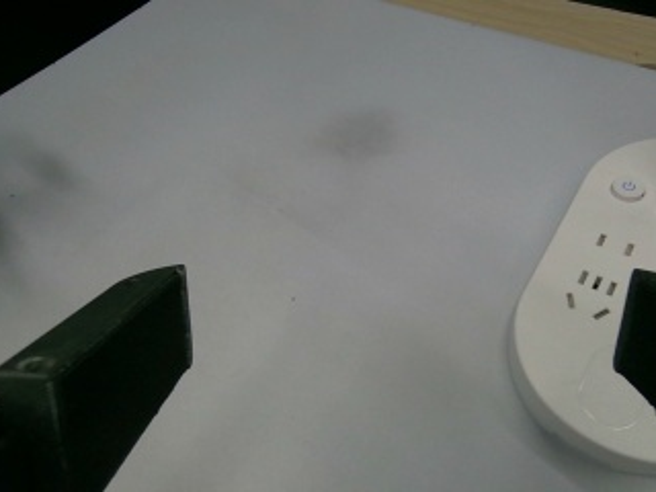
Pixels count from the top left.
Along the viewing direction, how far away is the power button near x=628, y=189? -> Approximately 8.6 inches.
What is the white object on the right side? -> It is a power strip with socket holes.
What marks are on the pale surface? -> Faint, blurry grey smudges
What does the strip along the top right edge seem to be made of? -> It seems to be made of light-coloured wood.
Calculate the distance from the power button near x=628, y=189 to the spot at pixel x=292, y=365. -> Approximately 7.9 inches.
